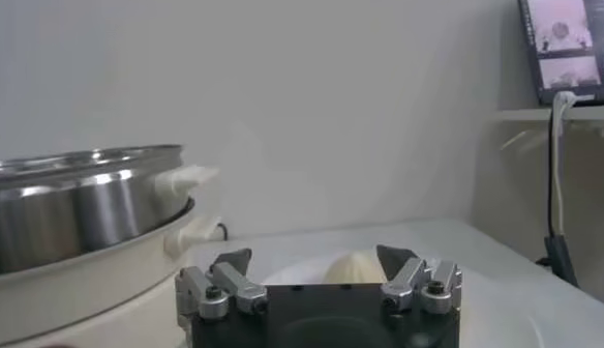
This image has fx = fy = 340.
Input: Measure how far the surface at (x=155, y=86) and the surface at (x=539, y=331) are from each other.
Output: Close to 71.6 centimeters.
Input: Checking: how far is the surface at (x=539, y=331) from my camera right now?
Output: 36.1 centimeters.
Input: Find the distance between the surface at (x=355, y=152) and the camera.
Output: It's roughly 74.8 centimeters from the lens.
Input: When you look at this photo, can you tell me which of the two, the surface at (x=246, y=144) or the surface at (x=158, y=168), is positioned farther away from the camera that took it?
Output: I think the surface at (x=246, y=144).
Input: At what distance from the camera does the surface at (x=162, y=11) appear?
Output: It's about 65.0 centimeters away.
